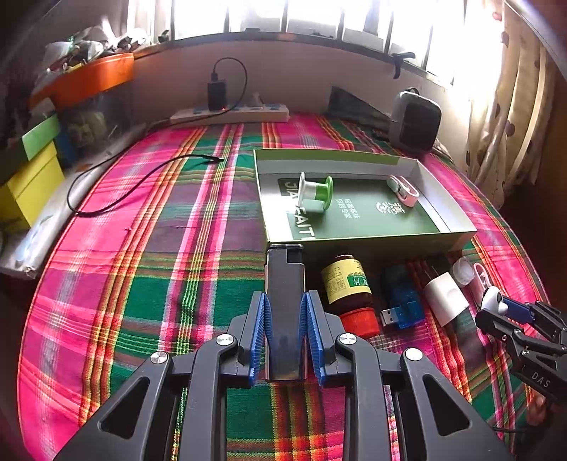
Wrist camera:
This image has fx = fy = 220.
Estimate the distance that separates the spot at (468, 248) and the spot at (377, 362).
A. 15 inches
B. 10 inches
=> B
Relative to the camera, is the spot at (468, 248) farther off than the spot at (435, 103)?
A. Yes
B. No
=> B
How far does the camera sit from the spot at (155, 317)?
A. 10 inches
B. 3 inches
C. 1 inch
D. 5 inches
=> D
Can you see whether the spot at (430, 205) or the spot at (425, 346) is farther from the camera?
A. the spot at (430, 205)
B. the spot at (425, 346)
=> A
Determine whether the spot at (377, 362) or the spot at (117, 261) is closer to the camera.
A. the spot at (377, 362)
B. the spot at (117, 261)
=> A
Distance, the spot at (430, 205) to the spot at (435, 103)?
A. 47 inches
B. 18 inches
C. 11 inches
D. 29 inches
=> C
